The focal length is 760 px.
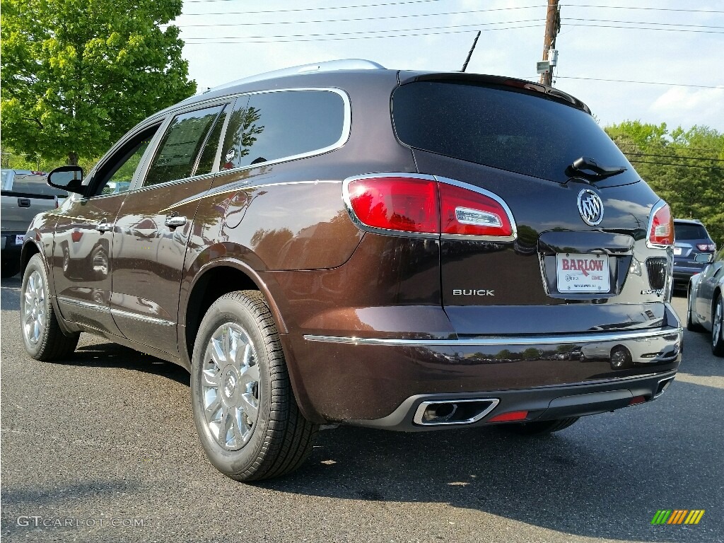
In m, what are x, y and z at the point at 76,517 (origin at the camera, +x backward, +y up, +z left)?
(-2.98, -0.97, 1.13)

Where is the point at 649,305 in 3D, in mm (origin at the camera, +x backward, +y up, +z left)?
(-3422, -152, -1300)

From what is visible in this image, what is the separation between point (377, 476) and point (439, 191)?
1.50 meters

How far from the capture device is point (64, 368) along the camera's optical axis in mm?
5637

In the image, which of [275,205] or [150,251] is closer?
[275,205]

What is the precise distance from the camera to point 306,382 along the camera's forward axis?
307 cm

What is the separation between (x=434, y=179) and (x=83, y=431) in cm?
248

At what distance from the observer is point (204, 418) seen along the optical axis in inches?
144

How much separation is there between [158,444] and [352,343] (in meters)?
1.60

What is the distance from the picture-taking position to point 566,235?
3117mm

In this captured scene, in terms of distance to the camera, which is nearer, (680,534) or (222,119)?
(680,534)

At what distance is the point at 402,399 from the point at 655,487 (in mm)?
1641

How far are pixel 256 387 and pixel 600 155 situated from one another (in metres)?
1.90

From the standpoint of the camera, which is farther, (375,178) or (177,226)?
(177,226)

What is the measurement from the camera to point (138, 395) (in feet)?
16.2

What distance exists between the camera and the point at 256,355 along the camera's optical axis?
3.31m

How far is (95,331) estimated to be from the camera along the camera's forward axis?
5098 millimetres

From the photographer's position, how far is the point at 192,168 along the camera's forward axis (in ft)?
13.8

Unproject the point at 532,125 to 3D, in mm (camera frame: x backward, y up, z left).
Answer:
(-3346, 646, -755)

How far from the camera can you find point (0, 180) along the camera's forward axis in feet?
42.2

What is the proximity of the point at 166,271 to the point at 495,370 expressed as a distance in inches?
78.0
